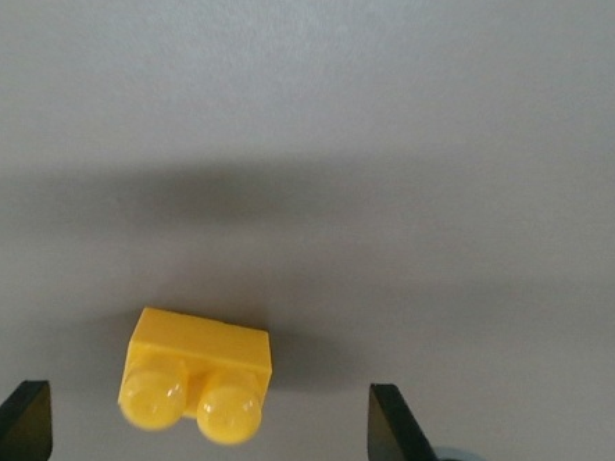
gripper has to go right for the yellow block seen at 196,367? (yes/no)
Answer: no
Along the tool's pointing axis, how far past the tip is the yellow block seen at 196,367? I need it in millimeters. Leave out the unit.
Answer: 60
